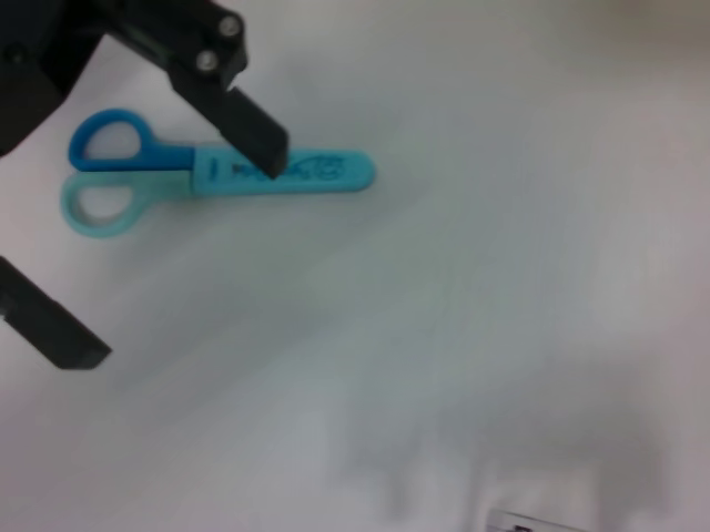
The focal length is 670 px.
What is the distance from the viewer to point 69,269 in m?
0.261

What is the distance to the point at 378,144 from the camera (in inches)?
9.69

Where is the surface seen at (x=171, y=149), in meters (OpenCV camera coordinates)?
(-0.072, -0.045, 0.255)

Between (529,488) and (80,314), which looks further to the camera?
(80,314)

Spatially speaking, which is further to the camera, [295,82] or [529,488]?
[295,82]

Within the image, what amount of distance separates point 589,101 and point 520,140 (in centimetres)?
2.6

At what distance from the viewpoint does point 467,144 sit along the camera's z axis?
0.785 feet

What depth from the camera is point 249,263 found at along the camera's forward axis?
24.7 centimetres

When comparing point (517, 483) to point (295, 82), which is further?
point (295, 82)

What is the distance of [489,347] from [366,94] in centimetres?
10.4

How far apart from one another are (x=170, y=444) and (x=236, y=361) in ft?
0.121

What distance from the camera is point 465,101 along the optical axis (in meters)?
0.243

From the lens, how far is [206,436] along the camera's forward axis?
23.6 centimetres

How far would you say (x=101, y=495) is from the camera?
24.0 centimetres

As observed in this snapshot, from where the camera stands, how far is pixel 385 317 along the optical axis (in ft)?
0.762

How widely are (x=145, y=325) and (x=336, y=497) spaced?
3.70 inches

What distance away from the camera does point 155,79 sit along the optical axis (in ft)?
0.891

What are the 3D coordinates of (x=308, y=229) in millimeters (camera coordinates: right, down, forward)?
(-20, -14, 245)

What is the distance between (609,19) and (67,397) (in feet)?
0.782

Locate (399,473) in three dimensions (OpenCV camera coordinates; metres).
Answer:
(0.012, 0.067, 0.220)

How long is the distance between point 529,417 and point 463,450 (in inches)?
0.94
